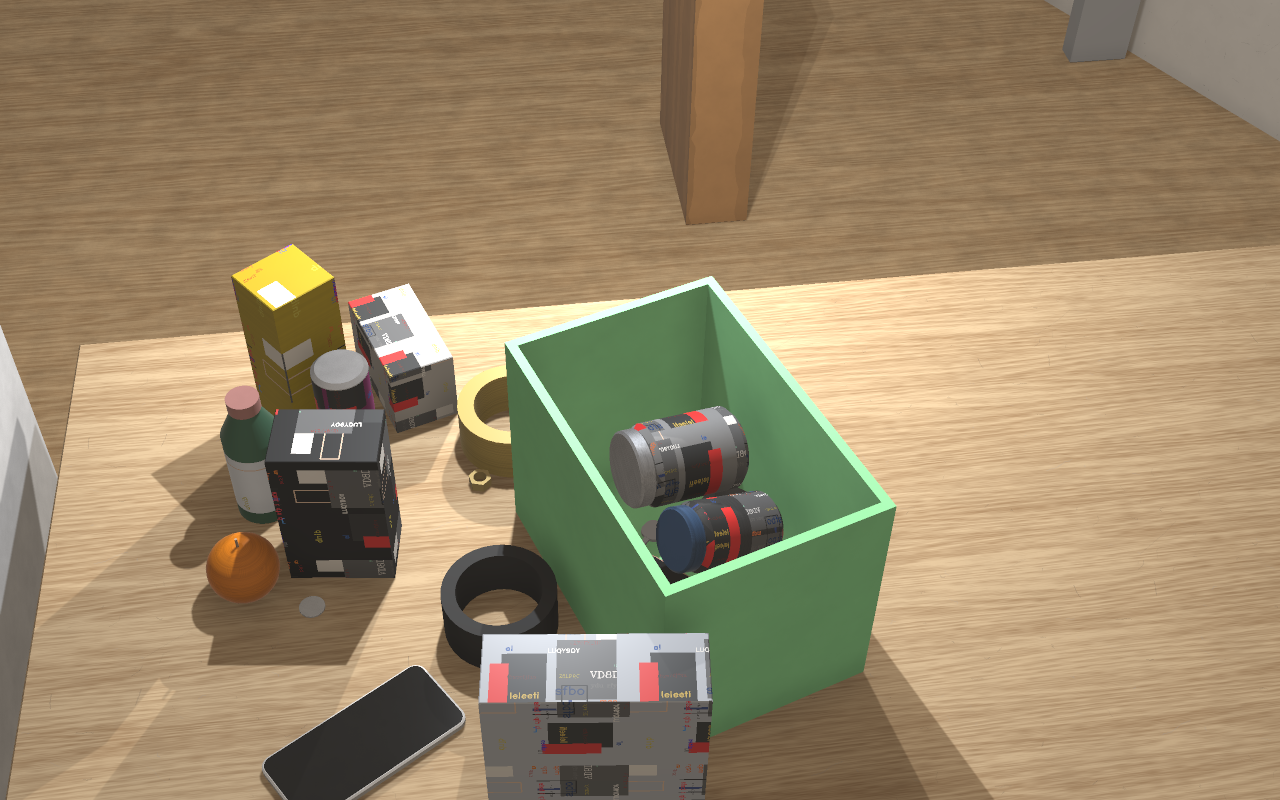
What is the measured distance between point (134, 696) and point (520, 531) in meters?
0.369

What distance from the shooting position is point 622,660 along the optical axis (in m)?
1.113

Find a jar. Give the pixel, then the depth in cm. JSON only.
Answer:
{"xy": [679, 457], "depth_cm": 131.3}

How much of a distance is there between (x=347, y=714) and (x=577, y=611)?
0.716 ft

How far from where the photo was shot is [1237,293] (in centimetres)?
171.2

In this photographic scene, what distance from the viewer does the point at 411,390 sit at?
1515 millimetres

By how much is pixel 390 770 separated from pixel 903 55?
8.691 ft

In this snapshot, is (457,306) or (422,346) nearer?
(422,346)

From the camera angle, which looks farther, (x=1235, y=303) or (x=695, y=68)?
(x=695, y=68)

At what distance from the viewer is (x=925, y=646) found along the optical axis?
54.07 inches

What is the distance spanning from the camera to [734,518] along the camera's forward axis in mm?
1300

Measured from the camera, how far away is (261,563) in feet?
4.480

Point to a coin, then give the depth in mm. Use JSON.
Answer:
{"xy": [312, 606], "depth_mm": 1393}

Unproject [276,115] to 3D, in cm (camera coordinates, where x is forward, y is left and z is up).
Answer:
(335.0, 78.3, 61.3)

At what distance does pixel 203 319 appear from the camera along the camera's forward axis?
2.892 meters

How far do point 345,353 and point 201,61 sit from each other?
229.4 cm

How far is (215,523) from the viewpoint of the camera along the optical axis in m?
1.461

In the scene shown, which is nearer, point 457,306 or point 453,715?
point 453,715

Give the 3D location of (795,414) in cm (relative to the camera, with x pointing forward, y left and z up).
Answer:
(129.4, -12.9, -1.2)
